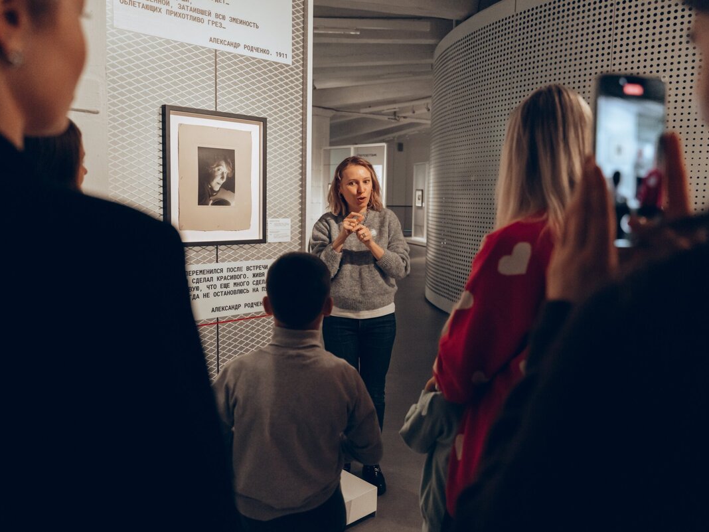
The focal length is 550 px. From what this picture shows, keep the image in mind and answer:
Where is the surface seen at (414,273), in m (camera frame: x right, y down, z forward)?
(1.44, 0.19, 13.14)

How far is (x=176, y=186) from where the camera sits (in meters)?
2.60

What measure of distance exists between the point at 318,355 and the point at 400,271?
58.4 inches

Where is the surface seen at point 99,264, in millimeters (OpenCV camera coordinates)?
(-248, -2, 526)

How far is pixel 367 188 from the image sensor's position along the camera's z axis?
3310 mm

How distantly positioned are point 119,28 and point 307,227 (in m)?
1.38

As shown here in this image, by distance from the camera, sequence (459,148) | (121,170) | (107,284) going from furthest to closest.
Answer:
(459,148) → (121,170) → (107,284)

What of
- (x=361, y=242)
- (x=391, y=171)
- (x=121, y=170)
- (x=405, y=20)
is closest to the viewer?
(x=121, y=170)

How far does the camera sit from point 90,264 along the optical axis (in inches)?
20.6

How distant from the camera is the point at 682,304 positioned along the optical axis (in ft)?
1.33

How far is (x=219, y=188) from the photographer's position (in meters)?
2.75

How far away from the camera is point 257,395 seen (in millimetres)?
1749

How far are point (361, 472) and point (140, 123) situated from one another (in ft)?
7.79

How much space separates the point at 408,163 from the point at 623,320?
2360cm

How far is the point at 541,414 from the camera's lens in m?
0.45

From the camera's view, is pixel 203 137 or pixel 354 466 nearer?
pixel 203 137

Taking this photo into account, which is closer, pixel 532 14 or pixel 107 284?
pixel 107 284

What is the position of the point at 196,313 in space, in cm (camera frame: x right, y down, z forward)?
(-80, 24, 276)

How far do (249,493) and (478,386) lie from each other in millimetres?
848

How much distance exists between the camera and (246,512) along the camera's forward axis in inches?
69.6

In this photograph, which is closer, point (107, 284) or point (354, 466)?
point (107, 284)

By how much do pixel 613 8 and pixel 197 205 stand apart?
4.91m

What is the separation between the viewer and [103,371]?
1.74 feet
